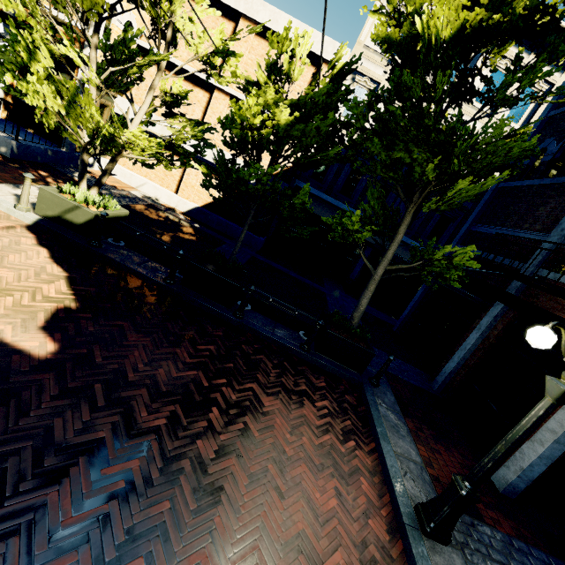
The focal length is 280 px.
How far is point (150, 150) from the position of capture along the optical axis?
5719 millimetres

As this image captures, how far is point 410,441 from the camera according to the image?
18.1 ft

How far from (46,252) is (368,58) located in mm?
14200

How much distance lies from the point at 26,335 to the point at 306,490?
14.1ft

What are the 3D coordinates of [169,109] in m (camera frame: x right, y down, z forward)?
(-3.02, -4.63, 7.58)

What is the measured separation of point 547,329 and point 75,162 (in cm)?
1532

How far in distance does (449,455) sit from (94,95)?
10744mm

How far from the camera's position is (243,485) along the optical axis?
11.1 ft

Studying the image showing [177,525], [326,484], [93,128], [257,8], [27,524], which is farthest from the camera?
[257,8]

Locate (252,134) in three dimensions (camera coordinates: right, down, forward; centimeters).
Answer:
(-61, -294, 562)

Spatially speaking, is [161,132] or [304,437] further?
[161,132]

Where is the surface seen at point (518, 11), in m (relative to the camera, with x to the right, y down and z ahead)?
(3.83, -4.39, 4.59)

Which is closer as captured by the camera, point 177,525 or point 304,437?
point 177,525

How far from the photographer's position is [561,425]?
5043 mm

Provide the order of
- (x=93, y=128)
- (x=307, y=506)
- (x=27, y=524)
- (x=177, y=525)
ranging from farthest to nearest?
(x=93, y=128) > (x=307, y=506) > (x=177, y=525) > (x=27, y=524)

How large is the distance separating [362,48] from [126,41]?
34.8 ft

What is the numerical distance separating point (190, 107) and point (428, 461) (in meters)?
15.1

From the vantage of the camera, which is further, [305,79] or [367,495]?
[305,79]

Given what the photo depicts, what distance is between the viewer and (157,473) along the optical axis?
307 centimetres

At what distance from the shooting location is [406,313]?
11.9 m

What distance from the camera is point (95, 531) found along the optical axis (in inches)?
96.2

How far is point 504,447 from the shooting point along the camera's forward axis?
3451mm

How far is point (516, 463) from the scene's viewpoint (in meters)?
5.43
